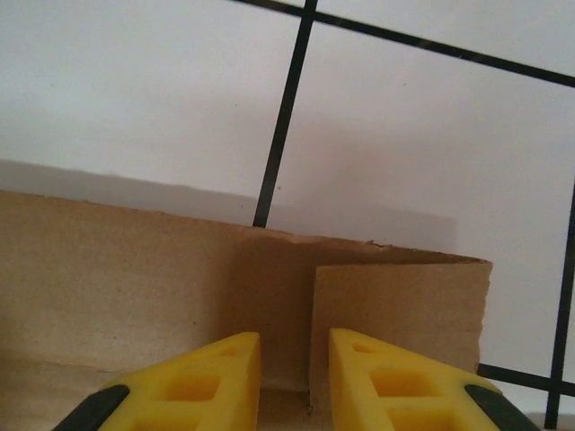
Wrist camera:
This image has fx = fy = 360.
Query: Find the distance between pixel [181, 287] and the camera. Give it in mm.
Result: 98 mm
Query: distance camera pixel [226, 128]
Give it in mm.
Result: 111 mm
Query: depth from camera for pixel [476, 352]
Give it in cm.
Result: 10 cm
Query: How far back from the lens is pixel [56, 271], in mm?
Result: 95 mm
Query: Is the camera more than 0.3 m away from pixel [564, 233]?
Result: No
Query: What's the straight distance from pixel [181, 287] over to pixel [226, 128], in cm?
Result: 5 cm
